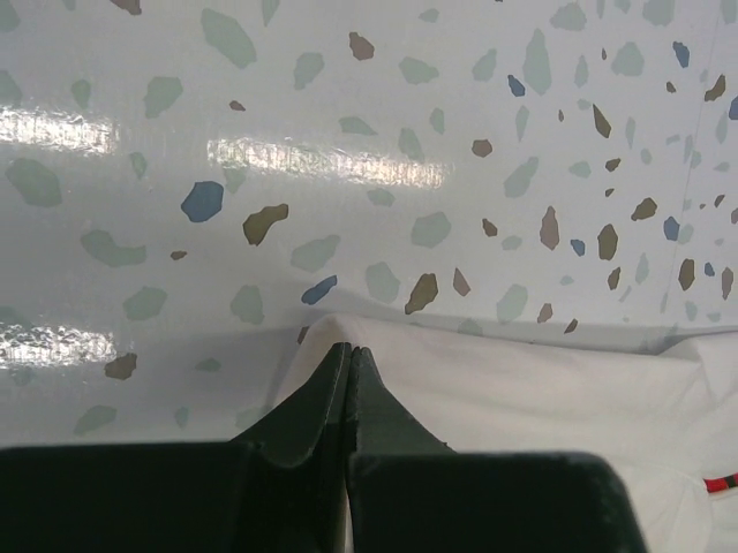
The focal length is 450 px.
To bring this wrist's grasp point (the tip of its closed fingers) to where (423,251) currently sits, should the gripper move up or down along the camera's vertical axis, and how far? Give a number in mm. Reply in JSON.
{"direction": "up", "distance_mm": 37}

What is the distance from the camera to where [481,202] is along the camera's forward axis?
199 millimetres

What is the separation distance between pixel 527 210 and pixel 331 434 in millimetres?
163

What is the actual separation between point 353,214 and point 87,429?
0.122 m

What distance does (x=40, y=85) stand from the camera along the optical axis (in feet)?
0.437

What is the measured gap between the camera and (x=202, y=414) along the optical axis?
0.550 ft

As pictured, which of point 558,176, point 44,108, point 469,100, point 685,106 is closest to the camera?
point 44,108

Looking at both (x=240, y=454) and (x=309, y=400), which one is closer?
(x=240, y=454)

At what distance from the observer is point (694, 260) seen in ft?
0.863

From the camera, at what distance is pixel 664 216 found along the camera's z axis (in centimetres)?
24.7

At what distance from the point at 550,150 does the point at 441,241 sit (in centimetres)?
7.1

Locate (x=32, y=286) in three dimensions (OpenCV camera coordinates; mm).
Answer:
(-109, 2, 141)

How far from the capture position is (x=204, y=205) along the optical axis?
15.6 cm

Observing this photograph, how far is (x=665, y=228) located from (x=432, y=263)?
0.149m

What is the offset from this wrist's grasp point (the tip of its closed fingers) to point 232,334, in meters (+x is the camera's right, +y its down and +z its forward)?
(-0.045, -0.004, 0.019)

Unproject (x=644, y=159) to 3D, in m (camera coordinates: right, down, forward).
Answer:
(0.140, -0.063, 0.233)

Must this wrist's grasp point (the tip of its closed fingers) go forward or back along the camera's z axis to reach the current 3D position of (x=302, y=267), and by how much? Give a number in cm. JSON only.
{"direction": "forward", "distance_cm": 2.5}

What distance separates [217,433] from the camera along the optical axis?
0.171 meters

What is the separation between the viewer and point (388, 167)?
180 mm

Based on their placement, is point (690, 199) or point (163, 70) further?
point (690, 199)

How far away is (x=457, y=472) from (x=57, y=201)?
0.155 m

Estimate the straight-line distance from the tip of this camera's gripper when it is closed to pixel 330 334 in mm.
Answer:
30

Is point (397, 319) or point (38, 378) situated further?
point (397, 319)

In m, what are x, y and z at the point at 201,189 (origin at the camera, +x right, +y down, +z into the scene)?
(-0.061, -0.031, 0.155)

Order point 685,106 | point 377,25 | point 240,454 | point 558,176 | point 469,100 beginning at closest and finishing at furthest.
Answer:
point 240,454
point 377,25
point 469,100
point 558,176
point 685,106

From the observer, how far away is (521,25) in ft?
0.631

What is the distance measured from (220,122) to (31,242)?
0.231 ft
